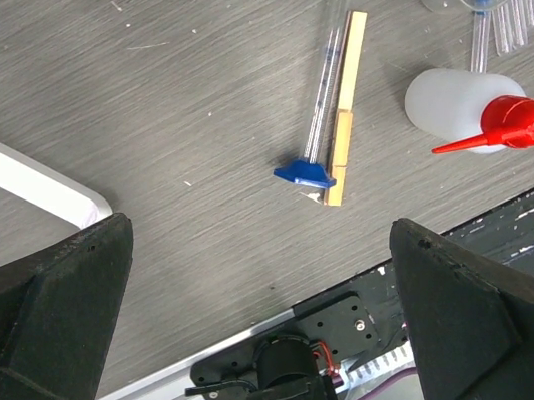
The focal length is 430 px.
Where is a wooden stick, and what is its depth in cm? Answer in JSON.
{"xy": [334, 193], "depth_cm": 40.7}
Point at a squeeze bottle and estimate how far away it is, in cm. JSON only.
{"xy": [472, 108], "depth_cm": 30.4}
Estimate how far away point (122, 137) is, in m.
0.393
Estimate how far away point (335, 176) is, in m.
0.402
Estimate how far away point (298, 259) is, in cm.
44.2
